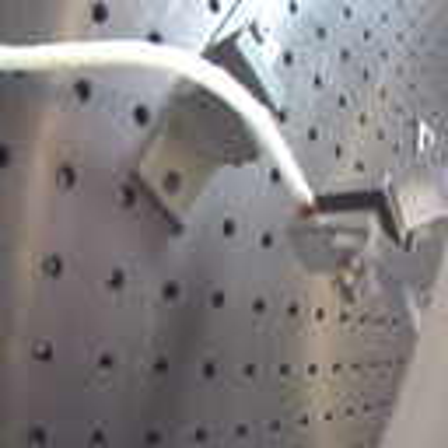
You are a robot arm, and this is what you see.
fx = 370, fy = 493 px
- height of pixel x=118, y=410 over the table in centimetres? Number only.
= 0.0
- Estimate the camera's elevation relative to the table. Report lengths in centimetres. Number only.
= 13.3
